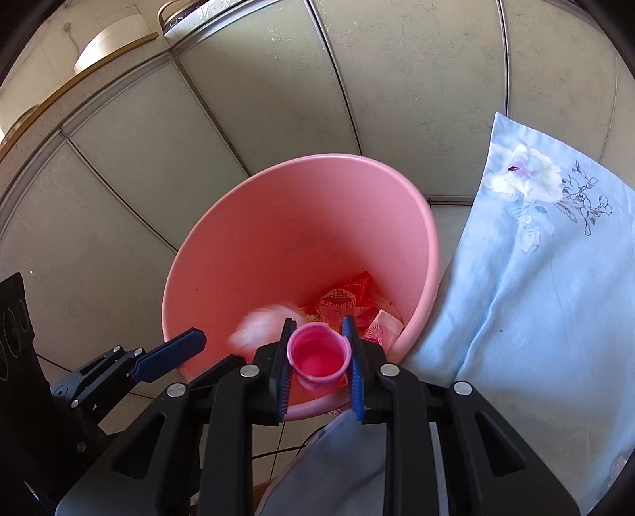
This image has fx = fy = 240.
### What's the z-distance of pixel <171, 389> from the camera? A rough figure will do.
64mm.

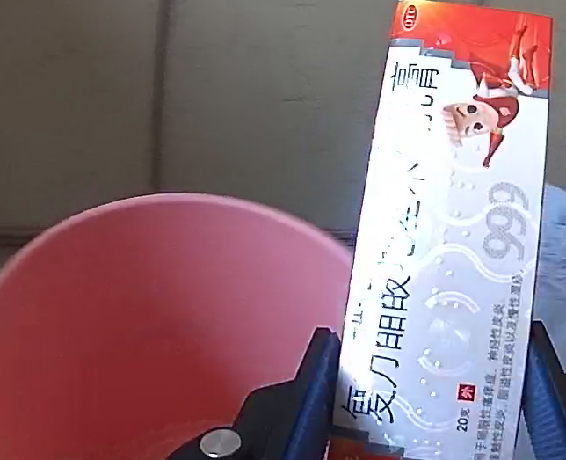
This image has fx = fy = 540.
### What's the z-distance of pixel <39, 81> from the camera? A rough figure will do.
660mm.

